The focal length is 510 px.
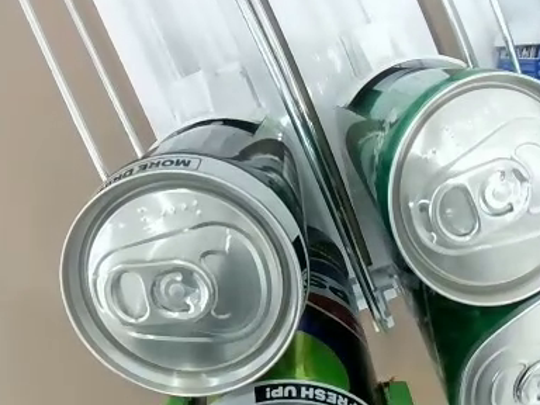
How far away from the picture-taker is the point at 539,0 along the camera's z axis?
0.592ft

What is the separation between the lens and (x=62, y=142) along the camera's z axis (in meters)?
0.252

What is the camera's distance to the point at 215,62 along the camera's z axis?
9.12 inches

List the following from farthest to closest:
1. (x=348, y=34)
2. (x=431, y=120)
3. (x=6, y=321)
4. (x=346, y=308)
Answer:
1. (x=6, y=321)
2. (x=348, y=34)
3. (x=346, y=308)
4. (x=431, y=120)

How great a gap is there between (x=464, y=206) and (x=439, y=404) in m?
0.222

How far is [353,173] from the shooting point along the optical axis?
23.7 centimetres

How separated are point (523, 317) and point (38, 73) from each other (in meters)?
0.244

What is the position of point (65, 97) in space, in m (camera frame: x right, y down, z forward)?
(-0.104, -0.057, 0.246)

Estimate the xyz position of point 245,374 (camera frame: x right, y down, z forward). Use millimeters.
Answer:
(-5, 39, 110)

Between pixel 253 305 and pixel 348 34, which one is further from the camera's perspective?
pixel 348 34

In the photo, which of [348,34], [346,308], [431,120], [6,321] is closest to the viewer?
[431,120]

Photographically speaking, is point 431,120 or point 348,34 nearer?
point 431,120

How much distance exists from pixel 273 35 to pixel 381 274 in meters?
0.126

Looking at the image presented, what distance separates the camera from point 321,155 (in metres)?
0.238

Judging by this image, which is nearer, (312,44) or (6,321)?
(312,44)

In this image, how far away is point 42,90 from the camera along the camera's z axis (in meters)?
0.245

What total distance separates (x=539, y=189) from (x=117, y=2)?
0.660 feet

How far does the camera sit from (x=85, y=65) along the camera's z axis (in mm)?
242

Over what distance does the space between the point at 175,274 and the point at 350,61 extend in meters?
0.160

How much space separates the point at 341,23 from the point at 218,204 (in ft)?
0.512

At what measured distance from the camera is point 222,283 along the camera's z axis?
104 millimetres

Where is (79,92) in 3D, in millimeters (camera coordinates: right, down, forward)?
(-96, -59, 245)

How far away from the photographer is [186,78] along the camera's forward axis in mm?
232
